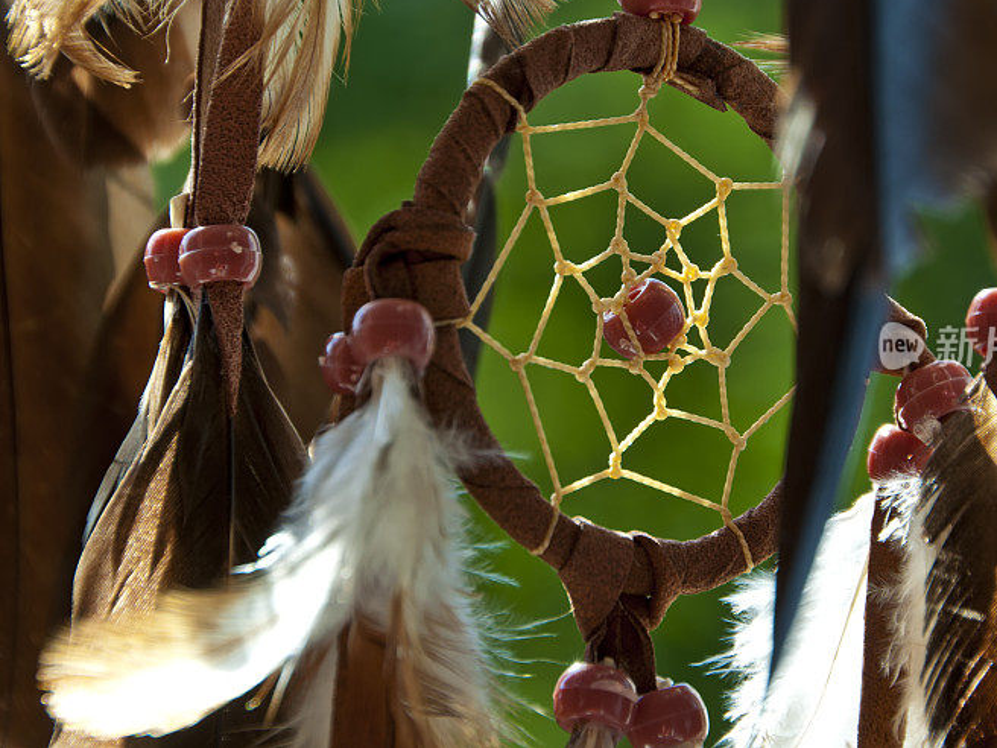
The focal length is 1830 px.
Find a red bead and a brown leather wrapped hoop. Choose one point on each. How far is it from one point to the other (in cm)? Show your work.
Red bead: pixel (392, 332), depth ≈ 18.9 cm
Brown leather wrapped hoop: pixel (433, 278), depth ≈ 19.5 cm
Difference across the image ≈ 0.7 cm
Depth difference = 19.5 - 18.9 = 0.6 cm
Straight-line distance = √(difference across the image² + depth difference²) = √(0.7² + 0.6²) = 0.9 cm
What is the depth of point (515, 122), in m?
0.204
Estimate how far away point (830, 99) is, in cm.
17.8
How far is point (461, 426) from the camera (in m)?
0.194
